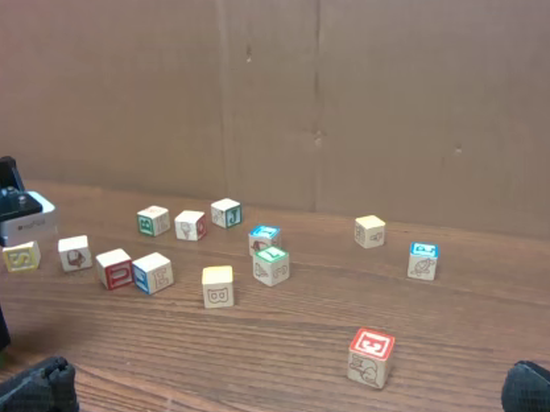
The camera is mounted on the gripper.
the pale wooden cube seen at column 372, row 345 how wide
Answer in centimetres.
3.1 centimetres

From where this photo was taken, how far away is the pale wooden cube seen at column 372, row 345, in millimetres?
335 millimetres

